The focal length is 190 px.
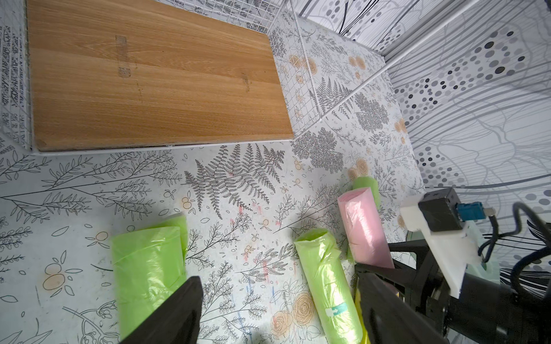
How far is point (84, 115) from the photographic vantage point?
192 mm

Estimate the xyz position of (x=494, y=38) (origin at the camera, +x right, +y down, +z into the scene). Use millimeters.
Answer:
(537, -316, 484)

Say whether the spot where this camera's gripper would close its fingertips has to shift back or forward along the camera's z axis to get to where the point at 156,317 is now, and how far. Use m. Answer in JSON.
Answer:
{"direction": "back", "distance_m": 0.026}

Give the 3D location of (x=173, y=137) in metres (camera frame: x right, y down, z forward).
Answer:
(-0.126, -0.040, 0.231)

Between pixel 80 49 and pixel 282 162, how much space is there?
0.266 metres

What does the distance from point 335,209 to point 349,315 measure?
0.497 feet

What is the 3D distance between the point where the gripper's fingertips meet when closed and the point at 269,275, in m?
0.187

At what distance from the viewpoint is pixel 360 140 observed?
1.491ft

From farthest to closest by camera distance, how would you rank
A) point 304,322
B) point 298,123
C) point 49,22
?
point 298,123 → point 304,322 → point 49,22

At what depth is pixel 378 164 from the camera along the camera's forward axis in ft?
1.544

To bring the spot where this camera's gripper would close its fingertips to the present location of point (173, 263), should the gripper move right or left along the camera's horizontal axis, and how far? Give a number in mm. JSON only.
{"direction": "left", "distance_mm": 96}

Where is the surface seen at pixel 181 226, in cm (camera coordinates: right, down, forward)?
(-10.6, 5.4, 21.2)

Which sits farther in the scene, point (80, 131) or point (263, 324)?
point (263, 324)

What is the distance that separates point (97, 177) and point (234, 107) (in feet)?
0.576

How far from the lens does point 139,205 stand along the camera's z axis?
0.682 feet

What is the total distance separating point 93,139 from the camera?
0.628ft

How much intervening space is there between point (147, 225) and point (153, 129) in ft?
0.330

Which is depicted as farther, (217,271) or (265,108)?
(265,108)

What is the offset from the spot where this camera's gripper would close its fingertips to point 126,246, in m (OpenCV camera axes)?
(-0.127, 0.007, 0.066)

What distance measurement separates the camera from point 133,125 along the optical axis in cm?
21.2

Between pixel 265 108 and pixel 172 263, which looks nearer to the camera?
pixel 172 263

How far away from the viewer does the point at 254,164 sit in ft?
0.960

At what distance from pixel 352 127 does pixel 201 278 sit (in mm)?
405

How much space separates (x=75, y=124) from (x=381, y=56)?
0.761 meters

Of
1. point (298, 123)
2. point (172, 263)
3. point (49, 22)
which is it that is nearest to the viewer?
point (172, 263)

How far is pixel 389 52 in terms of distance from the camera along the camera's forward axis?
66.3 centimetres

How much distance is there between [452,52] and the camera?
21.61 inches
